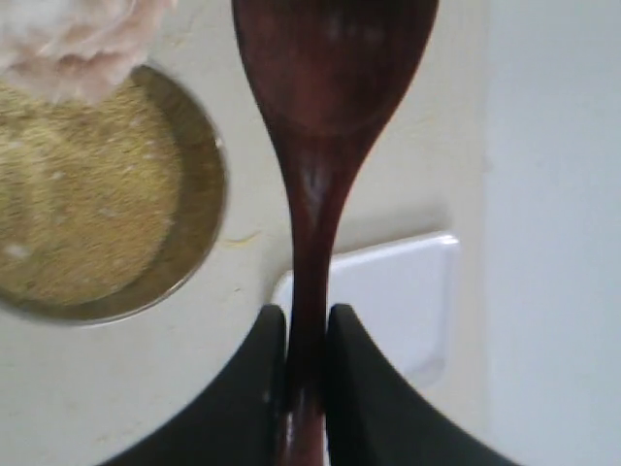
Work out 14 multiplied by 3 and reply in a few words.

It is 42.

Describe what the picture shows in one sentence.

A gripper with dark fingers holds a dark reddish-brown spoon above a pale surface, with a round brownish-gold container, a pale pinkish object and a white rectangular item in the blurry background.

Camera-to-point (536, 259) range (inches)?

21.9 in

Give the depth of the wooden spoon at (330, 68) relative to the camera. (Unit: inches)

3.9 in

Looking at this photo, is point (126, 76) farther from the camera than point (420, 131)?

No

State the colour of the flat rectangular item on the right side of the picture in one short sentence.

It is white.

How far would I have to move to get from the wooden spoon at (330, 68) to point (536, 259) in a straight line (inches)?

20.9 in

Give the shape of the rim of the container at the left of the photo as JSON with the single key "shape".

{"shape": "round"}

